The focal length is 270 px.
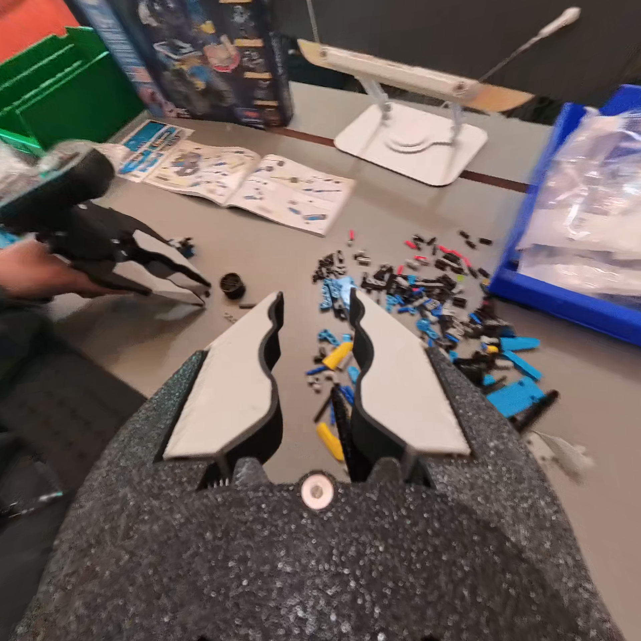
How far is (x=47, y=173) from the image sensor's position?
0.711 feet

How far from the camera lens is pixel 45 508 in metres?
0.272

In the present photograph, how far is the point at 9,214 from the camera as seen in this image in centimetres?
23.3

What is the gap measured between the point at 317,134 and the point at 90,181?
41.9 cm

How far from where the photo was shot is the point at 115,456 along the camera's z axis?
6.1 centimetres

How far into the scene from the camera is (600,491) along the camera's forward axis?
240 millimetres

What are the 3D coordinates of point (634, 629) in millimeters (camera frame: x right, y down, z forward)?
(237, 233, 203)

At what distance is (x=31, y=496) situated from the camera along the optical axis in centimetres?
28.4

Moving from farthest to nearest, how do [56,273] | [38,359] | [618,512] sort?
1. [38,359]
2. [56,273]
3. [618,512]

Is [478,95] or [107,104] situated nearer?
[478,95]

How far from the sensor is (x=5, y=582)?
23.2 cm

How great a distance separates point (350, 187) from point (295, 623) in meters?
0.479

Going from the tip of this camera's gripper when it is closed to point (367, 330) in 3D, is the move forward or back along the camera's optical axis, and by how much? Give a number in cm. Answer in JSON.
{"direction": "back", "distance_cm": 5.0}

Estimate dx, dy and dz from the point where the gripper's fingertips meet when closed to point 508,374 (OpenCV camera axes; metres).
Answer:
(0.204, 0.073, 0.138)

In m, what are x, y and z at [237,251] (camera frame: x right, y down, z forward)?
(-0.125, -0.104, 0.403)

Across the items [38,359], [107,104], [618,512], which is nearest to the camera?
[618,512]

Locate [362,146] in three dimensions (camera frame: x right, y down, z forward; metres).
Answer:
(0.074, -0.308, 0.477)

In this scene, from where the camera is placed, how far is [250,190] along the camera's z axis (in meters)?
0.438

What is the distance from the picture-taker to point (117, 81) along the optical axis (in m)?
0.541

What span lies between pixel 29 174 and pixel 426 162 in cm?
74.3

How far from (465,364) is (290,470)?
208mm

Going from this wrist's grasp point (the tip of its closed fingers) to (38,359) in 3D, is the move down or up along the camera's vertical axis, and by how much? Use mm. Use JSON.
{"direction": "down", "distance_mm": 63}

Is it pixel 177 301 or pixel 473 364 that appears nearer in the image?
pixel 473 364

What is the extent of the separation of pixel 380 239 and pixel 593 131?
0.879 ft

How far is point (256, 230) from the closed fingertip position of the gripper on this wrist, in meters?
0.309

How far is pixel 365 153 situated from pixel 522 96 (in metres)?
0.235

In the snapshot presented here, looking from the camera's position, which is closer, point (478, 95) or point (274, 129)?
point (478, 95)
